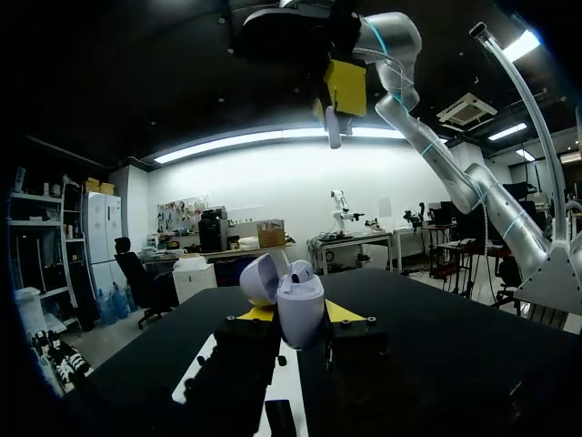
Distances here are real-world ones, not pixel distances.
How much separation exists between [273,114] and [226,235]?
2090 millimetres

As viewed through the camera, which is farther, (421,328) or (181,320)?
(181,320)

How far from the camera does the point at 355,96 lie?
92 mm

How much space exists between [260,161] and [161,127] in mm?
2144

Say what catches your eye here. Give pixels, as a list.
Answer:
- case (297, 301)

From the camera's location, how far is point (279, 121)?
2.742 m

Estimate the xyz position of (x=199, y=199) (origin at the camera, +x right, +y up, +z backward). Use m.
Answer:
(-1.820, 0.513, -2.956)

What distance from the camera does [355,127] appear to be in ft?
9.032

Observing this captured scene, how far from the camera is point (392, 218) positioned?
2.640m

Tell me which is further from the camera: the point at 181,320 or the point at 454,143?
the point at 454,143

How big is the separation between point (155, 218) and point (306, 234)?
2.936 metres

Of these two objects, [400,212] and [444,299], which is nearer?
[444,299]

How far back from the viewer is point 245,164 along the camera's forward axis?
307.6 centimetres

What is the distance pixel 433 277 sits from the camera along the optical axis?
2304 millimetres

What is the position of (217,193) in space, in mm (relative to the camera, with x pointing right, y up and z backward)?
(-1478, 613, -3005)

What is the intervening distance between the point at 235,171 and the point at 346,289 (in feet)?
10.116

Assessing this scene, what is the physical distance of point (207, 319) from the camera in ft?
1.238

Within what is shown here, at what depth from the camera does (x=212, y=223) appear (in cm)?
251.2
